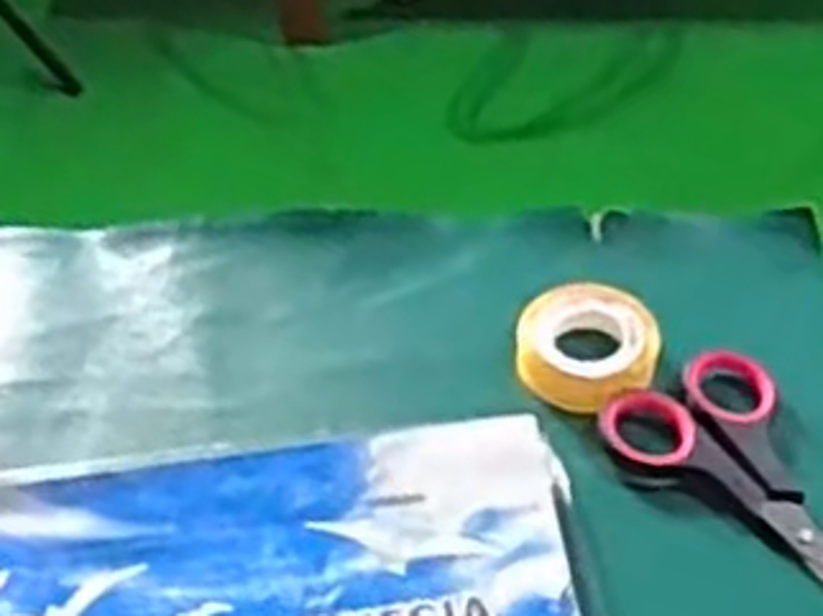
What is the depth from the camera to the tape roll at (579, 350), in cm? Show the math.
Edge pixels: (513, 349), (662, 349)
Actual size across the view ~ 4.9 cm
Size in the image = 662 - 513 = 149 px
Focal length ~ 1650 px
Distance = focal length * actual size / size in the image = 1650 * 4.9 / 149 = 54.3 cm
